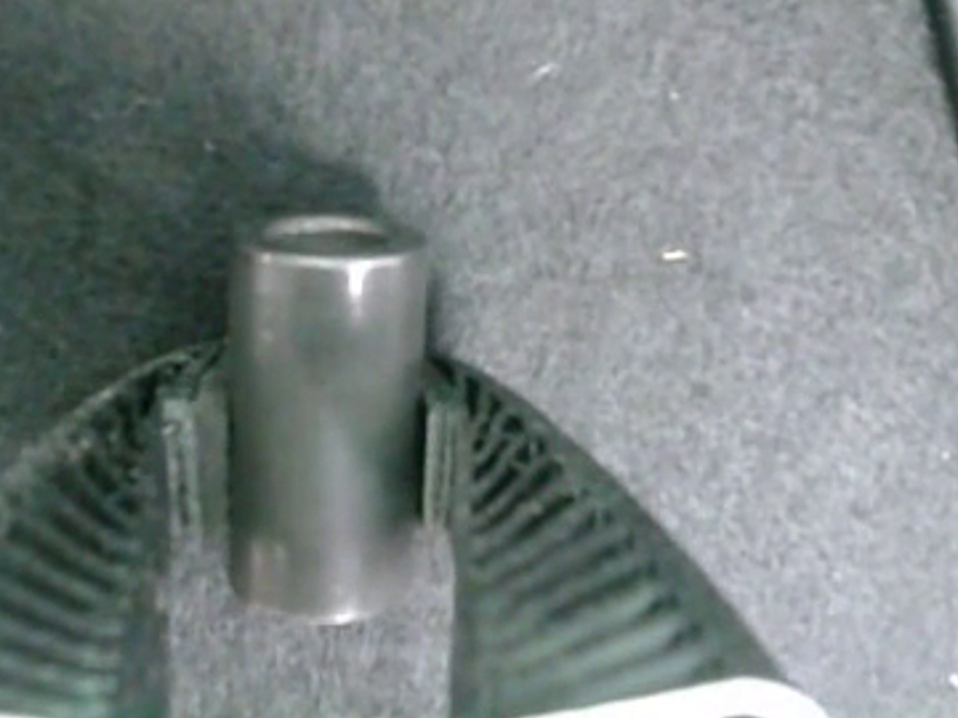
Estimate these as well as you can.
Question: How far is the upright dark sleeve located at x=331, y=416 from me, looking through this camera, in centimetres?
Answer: About 10.8 cm from the camera.

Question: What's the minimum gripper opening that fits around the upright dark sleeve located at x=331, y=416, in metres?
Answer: 0.018 m

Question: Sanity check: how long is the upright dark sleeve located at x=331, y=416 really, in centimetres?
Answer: Looks like 3.9 cm.

